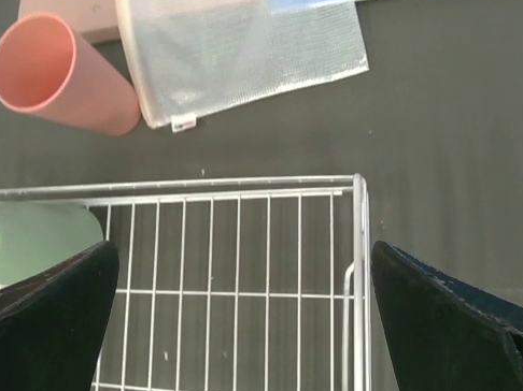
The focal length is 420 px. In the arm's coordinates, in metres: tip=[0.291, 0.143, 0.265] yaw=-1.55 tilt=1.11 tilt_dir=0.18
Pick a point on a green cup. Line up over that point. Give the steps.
Green cup: pixel (4, 243)
Spot straight below the gripper: (328, 271)
Gap right in the image ≈ -0.218 m
Gap up in the image ≈ 0.017 m
Image right, in the arm's axes = (cos(yaw), sin(yaw)) = (cos(-1.55), sin(-1.55)) = (0.021, -1.000)
Image up, in the arm's axes = (-sin(yaw), cos(yaw)) = (1.000, 0.021)
Move = gap right · image right + gap up · image up = -0.218 · (0.021, -1.000) + 0.017 · (1.000, 0.021) = (0.012, 0.218) m
Goal = tip + move = (0.291, 0.143) + (0.012, 0.218) = (0.303, 0.361) m
Distance to move = √(0.012² + 0.218²) = 0.218 m
Already lined up (within 0.02 m)? 0.218 ≥ 0.02, so no
